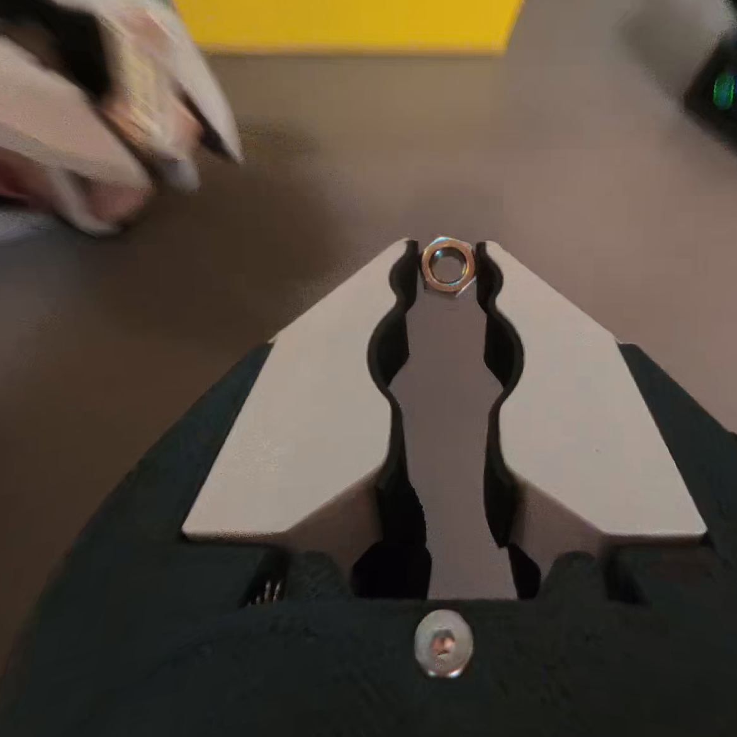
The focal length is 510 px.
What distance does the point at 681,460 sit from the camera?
0.069 metres

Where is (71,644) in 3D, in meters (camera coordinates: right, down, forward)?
(-0.030, 0.028, 0.065)

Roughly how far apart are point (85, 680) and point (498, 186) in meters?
0.271

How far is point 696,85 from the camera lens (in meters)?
0.270

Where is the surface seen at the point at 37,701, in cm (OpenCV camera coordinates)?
(-3.1, 3.1, 6.1)

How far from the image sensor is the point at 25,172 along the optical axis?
167 mm

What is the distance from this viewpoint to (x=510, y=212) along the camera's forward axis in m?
0.267

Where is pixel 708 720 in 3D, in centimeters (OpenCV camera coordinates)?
(3.1, 3.1, 4.6)

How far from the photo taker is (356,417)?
84 mm

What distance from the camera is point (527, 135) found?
283 millimetres

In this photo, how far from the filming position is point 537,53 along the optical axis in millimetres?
303

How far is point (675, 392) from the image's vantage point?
3.12 inches

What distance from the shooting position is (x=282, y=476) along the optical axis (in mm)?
77

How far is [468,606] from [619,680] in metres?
0.015
